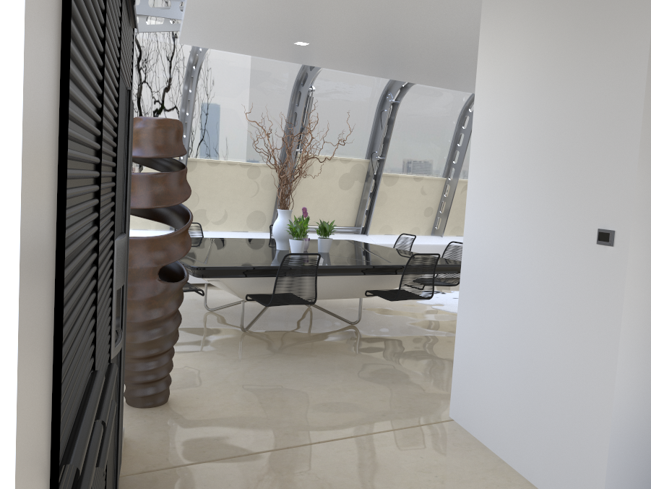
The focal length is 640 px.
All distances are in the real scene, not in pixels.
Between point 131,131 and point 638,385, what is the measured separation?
2538 mm

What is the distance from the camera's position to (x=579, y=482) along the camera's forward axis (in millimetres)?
2958

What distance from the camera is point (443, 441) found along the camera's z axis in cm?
382

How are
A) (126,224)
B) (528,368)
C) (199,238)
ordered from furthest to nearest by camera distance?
(199,238), (528,368), (126,224)

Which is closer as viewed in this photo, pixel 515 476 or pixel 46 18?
pixel 46 18

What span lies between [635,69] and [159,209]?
9.72 ft

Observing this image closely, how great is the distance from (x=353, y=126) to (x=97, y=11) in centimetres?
853

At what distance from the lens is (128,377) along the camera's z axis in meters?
4.08

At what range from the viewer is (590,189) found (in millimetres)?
2954

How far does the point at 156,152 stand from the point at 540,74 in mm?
2253

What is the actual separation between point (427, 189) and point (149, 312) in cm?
745

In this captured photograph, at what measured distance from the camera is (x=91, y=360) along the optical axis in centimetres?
148

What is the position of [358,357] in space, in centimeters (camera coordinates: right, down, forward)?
(28, 99, 560)

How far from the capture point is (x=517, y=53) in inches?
142

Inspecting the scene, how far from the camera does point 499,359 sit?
3672mm

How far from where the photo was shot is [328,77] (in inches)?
357

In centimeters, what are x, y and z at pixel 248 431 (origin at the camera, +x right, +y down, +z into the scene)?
(-45, 111, 381)

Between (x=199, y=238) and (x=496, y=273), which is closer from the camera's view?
(x=496, y=273)

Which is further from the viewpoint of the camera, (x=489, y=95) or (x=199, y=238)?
(x=199, y=238)

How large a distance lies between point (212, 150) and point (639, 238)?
22.6ft

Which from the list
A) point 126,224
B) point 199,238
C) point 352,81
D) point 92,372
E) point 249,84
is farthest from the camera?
point 352,81

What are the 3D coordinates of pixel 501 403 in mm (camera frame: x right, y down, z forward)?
(1003, 905, 3643)

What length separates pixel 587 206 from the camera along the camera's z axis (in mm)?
2969
